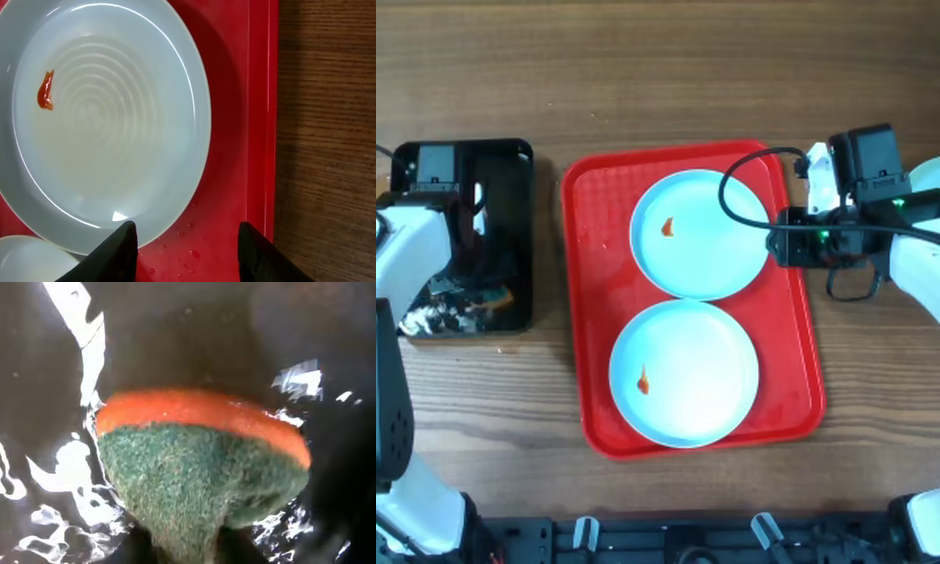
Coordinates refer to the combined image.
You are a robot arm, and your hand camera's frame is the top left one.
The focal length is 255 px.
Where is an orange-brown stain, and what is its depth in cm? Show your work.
Position in the image: (45, 89)
Edge pixels: (45, 109), (45, 73)
Size in pixels = 109 − 73 = 36 px
True size ≈ 2.7 cm
Distance from the camera = focal length × true size ÷ size in pixels = 255 × 2.7 ÷ 36 = 19.1 cm
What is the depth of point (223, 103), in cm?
15.0
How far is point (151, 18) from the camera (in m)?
0.15
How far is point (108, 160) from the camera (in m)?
0.18
